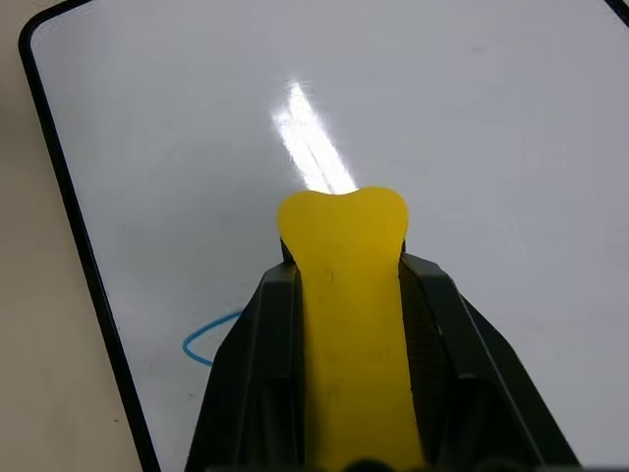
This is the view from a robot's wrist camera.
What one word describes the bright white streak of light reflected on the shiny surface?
glare
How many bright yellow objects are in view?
one
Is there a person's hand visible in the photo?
No, there isn't
Depth estimate for the spot at pixel 349,324, please. In inches, please. Tell me briefly.
The spot at pixel 349,324 sits 3.3 inches from the camera.
